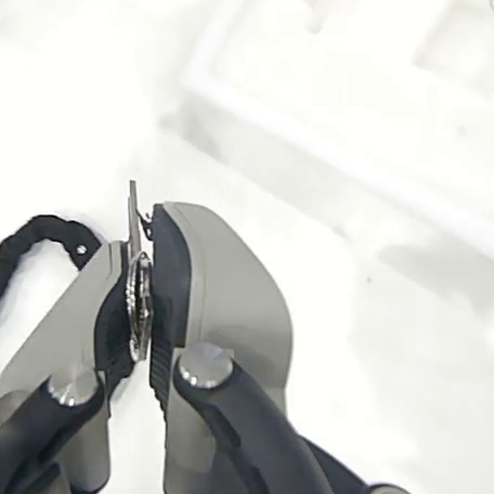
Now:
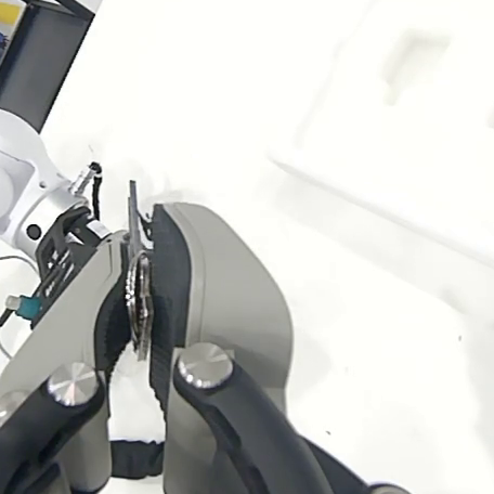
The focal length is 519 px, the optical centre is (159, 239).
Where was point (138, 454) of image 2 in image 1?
hidden
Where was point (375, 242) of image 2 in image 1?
[289, 180]
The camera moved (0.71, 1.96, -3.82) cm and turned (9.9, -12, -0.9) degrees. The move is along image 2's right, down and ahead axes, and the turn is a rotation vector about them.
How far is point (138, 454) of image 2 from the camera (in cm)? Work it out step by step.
Same point in image 1: hidden, so can't triangulate
Depth by eye ≈ 46.5 cm
